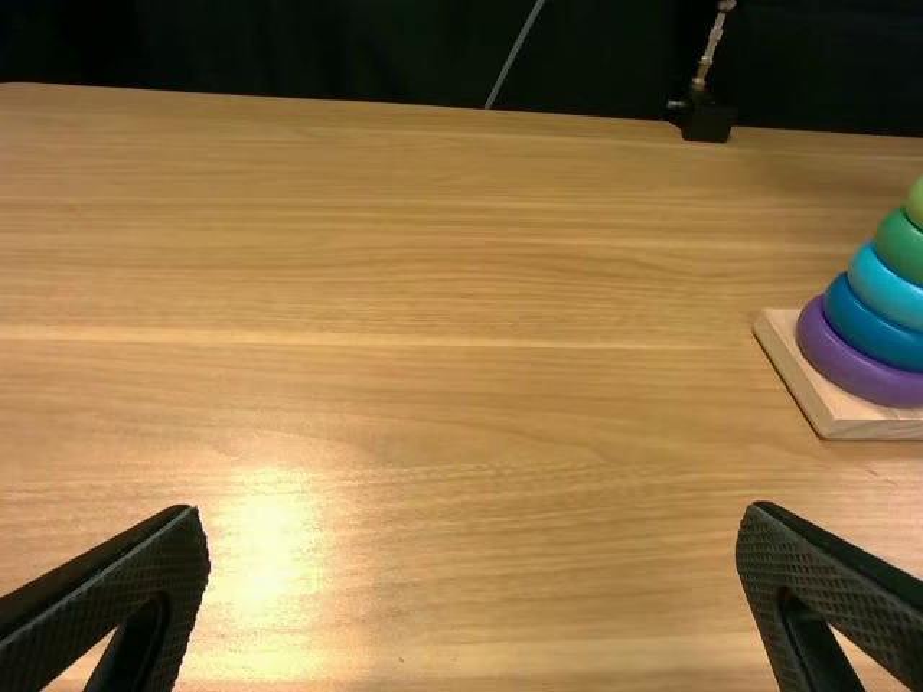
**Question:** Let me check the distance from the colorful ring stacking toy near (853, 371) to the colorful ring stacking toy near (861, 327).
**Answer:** 2.2 cm

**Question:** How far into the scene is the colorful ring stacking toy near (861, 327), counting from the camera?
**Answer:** 26.6 cm

